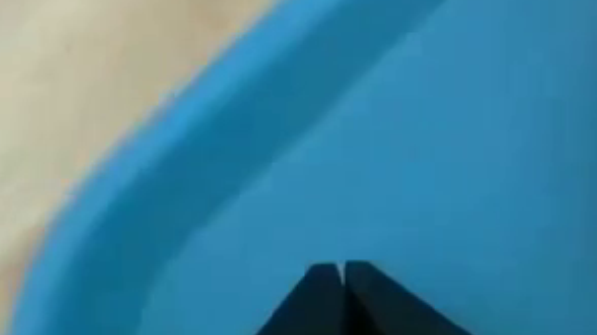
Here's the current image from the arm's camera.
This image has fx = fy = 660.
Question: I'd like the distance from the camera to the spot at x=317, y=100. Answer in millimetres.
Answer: Close to 153mm.

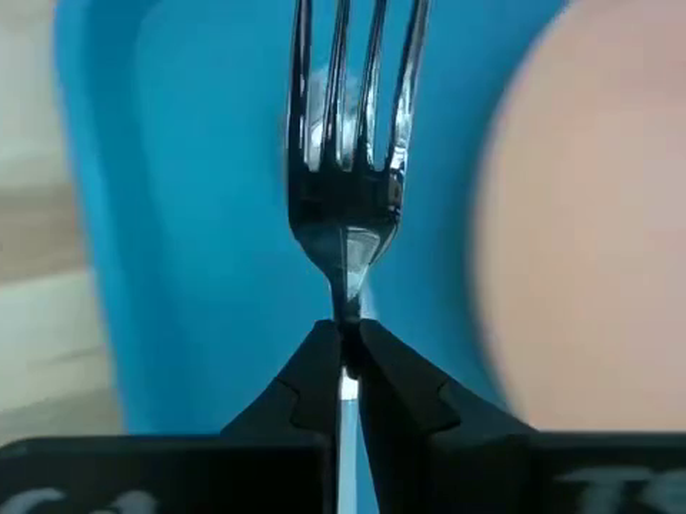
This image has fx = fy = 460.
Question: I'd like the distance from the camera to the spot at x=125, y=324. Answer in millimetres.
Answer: Close to 161mm.

